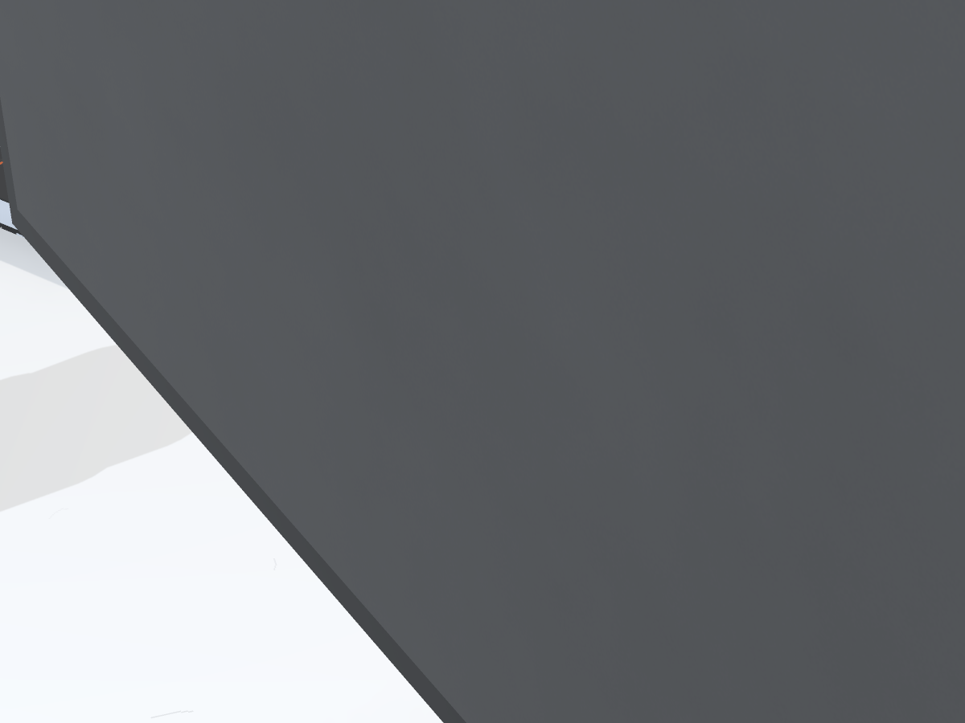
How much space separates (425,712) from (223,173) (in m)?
0.239

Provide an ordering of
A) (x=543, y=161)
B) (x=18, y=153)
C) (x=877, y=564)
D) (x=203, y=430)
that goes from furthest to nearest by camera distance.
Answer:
(x=18, y=153) → (x=203, y=430) → (x=543, y=161) → (x=877, y=564)

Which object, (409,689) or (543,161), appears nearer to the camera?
(543,161)

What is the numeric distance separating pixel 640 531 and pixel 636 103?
0.096 meters

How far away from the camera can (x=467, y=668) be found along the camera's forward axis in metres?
0.543

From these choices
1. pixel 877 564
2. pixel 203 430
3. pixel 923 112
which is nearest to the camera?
pixel 923 112

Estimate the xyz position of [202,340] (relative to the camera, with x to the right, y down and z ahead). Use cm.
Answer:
(-8.0, -0.6, 62.7)

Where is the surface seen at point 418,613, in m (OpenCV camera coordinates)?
(-0.016, 0.064, 0.558)

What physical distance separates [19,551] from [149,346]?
0.160 meters

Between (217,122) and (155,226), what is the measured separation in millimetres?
75

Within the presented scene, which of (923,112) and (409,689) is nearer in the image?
(923,112)

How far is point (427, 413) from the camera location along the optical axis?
51.2 centimetres

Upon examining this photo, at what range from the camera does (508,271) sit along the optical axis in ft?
1.485

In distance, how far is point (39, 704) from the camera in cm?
73.6

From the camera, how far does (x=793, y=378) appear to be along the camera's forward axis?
0.377 metres

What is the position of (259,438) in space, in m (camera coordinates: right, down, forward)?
(-0.063, 0.022, 0.615)

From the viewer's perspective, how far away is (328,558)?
60.0 cm

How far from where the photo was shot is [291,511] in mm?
613

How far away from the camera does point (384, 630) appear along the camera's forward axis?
0.584 m

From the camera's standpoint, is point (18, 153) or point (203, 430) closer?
point (203, 430)

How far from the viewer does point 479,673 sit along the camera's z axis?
1.765 feet

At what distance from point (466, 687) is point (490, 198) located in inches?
6.01
